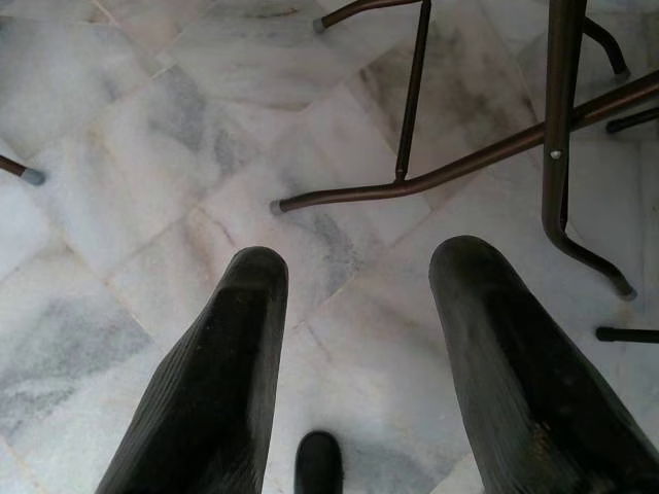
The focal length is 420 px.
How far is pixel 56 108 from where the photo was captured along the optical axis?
78.2 cm

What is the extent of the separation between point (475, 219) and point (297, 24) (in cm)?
53.2

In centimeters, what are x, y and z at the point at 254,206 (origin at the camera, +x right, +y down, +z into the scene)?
(-13.7, -6.9, 73.2)

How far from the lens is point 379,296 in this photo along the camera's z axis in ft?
2.280

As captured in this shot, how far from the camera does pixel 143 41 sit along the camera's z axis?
0.829 metres

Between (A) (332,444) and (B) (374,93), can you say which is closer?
(A) (332,444)

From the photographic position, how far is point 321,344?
0.671 meters

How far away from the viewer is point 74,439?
2.043 feet

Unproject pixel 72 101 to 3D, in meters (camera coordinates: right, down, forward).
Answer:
(-0.494, -0.274, 0.788)

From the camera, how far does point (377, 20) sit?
33.72 inches

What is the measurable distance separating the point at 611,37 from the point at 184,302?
952 mm

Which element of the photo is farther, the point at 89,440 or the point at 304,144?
the point at 304,144

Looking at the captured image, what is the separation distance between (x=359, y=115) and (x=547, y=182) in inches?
16.69

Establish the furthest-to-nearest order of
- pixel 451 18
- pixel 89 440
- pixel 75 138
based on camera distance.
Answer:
pixel 451 18, pixel 75 138, pixel 89 440

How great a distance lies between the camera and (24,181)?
0.735 metres

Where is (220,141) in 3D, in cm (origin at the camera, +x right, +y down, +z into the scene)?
(-20.6, -19.1, 76.5)

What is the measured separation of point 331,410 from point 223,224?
35.1cm

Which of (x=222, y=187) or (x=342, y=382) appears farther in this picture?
(x=222, y=187)

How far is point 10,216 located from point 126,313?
0.273 m

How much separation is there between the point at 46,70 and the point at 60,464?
0.710 meters

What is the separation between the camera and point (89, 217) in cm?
71.6

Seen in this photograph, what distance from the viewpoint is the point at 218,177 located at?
74.4 centimetres

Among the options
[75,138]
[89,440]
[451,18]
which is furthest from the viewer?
[451,18]
